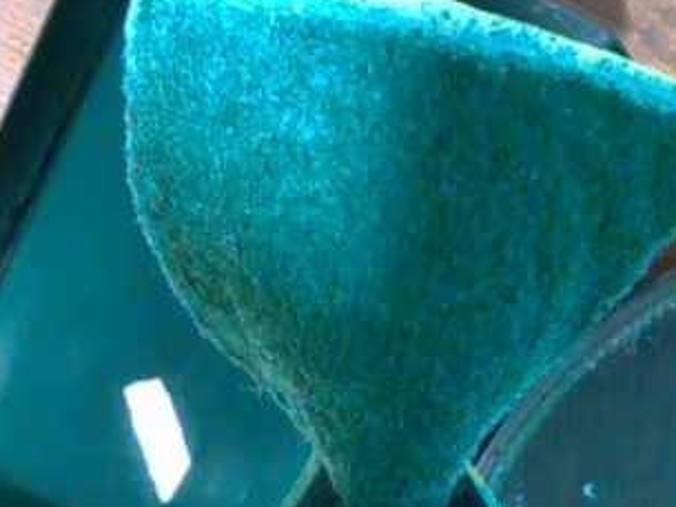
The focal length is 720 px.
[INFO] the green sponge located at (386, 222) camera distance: 0.07m
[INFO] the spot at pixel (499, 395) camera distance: 0.07m
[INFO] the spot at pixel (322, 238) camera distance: 0.07m
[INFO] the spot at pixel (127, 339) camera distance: 0.29m
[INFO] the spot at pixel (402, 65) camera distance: 0.06m
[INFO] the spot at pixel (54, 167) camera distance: 0.28m
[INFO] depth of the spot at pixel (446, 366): 0.07m
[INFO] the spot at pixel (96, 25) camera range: 0.26m
